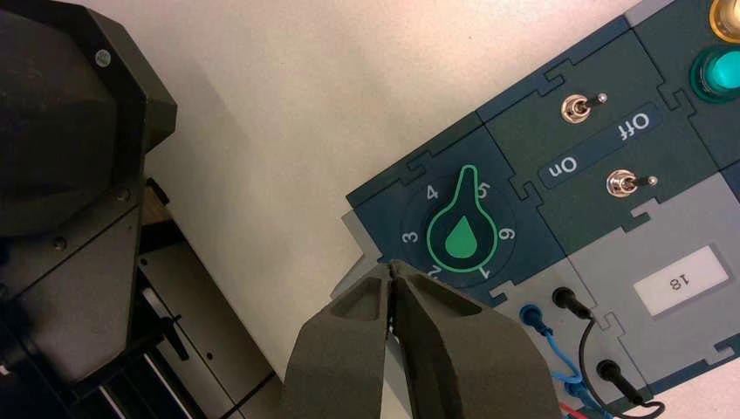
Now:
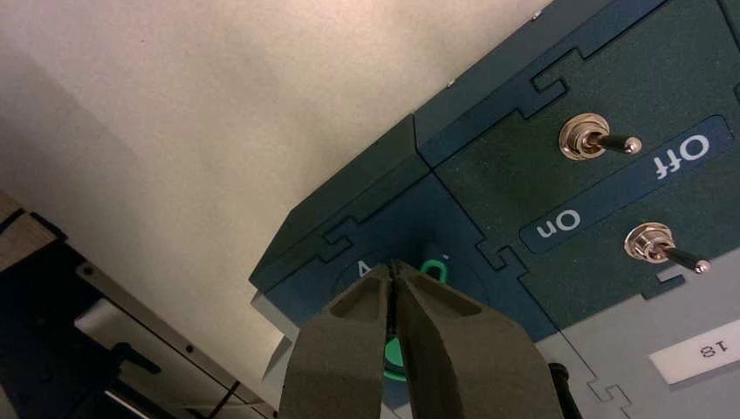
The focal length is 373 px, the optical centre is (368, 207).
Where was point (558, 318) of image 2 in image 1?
[566, 245]
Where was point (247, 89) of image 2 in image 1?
[345, 101]
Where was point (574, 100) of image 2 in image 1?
[569, 87]
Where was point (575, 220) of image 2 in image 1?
[573, 165]
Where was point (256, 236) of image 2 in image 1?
[323, 214]
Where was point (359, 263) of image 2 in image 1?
[428, 187]
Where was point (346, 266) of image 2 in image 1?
[418, 189]
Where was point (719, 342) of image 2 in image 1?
[682, 275]
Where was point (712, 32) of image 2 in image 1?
[639, 57]
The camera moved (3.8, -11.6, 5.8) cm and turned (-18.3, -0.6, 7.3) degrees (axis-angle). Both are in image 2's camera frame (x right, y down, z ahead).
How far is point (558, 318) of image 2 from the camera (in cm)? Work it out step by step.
In image 1: (566, 245)
Lens distortion: small
Without the rotation = (566, 245) rotated by (18.3, 0.6, -7.3) degrees = (573, 98)
Disparity in y = 98 - 318 = -220 px
Pixels from centre = 98 - 207 = -109 px
Depth = (focal length * move down - pixels from centre * move ahead) / disparity = (373 * (-11.6) - (-109) * 5.8) / (-220) = (-4326.8 - (-632.2)) / (-220) = -3694.6 / (-220) = 16.8 cm
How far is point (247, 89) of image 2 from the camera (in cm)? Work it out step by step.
In image 1: (345, 101)
Lens distortion: small
Without the rotation = (345, 101) rotated by (18.3, 0.6, -7.3) degrees = (322, -41)
Disparity in y = -41 - 89 = -130 px
Pixels from centre = -41 - 207 = -248 px
Depth = (focal length * move down - pixels from centre * move ahead) / disparity = (373 * (-11.6) - (-248) * 5.8) / (-130) = (-4326.8 - (-1438.4)) / (-130) = -2888.4 / (-130) = 22.2 cm
